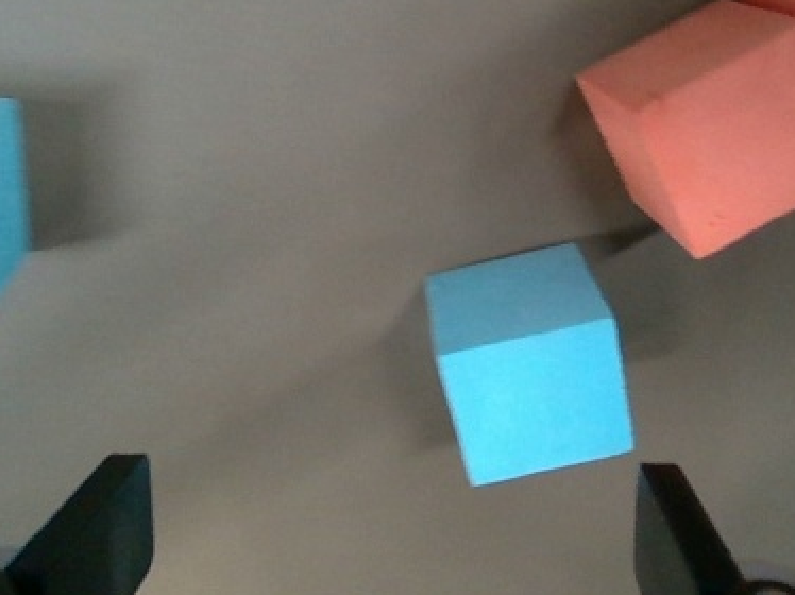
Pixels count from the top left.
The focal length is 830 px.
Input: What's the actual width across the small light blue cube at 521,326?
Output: 6.1 centimetres
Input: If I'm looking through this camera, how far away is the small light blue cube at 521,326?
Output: 28.2 centimetres
